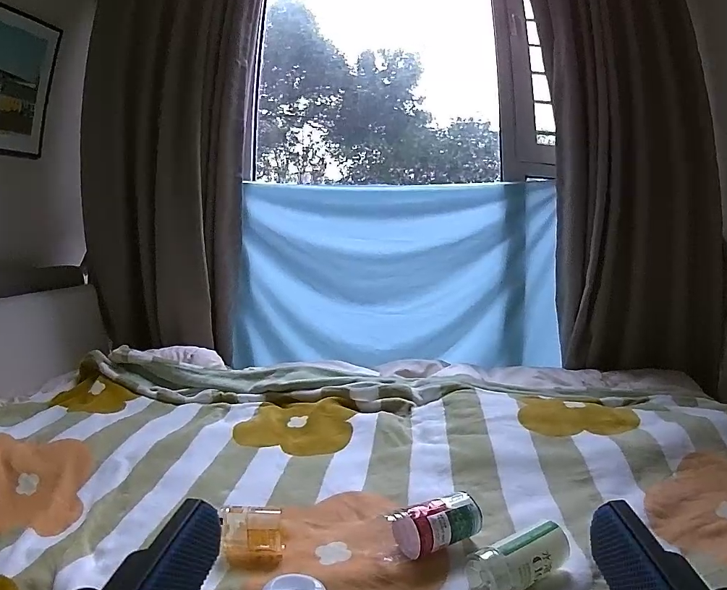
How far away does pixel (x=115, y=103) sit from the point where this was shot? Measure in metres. Approximately 1.28m.
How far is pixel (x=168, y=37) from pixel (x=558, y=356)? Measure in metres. About 1.70m, straight-line.
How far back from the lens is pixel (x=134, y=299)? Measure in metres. It's 1.36m away.
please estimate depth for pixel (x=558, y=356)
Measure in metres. Maybe 1.35m.
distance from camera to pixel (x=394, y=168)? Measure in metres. Its depth is about 1.45m.
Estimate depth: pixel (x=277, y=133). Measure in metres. Roughly 1.48m.
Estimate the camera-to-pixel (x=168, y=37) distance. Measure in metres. The camera is 1.23m from pixel (x=168, y=37).
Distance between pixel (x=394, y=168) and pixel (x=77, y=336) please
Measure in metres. Approximately 1.16m.
